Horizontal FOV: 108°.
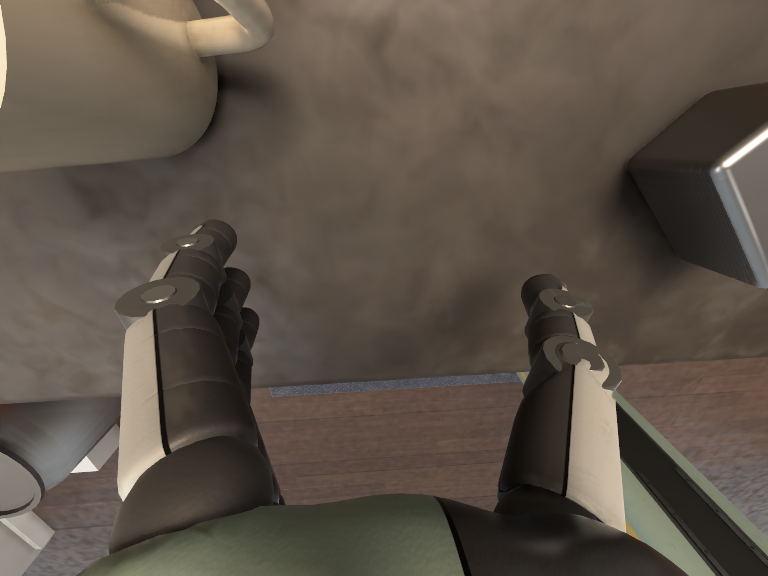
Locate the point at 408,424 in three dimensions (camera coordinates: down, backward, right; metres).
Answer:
(0.788, -1.623, 0.142)

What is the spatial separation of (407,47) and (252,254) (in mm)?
139

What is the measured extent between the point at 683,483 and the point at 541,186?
897 mm

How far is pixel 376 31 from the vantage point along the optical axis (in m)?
0.13

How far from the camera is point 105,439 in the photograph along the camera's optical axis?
56.43 inches

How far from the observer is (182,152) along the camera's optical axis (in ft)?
0.49

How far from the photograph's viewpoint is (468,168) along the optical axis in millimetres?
159

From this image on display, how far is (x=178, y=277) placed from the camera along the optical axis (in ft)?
0.25

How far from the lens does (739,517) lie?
0.57m

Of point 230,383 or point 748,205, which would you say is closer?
point 230,383

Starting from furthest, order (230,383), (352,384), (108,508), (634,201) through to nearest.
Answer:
(108,508), (352,384), (634,201), (230,383)

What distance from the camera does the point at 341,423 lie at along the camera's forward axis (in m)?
1.59

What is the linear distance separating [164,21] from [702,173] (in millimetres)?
222

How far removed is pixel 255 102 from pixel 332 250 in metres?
0.08

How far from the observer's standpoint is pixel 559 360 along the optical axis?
0.08m

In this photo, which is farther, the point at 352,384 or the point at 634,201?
the point at 352,384

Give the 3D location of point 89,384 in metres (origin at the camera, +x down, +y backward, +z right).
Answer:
(0.074, -0.214, -0.225)

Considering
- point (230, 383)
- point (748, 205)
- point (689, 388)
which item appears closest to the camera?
point (230, 383)

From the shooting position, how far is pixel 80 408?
81.3 centimetres

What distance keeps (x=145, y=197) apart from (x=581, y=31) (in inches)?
9.47

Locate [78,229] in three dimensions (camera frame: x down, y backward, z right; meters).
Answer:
(-0.034, -0.163, -0.178)

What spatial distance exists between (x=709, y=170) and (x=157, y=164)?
26.5 centimetres

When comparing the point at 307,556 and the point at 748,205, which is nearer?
the point at 307,556
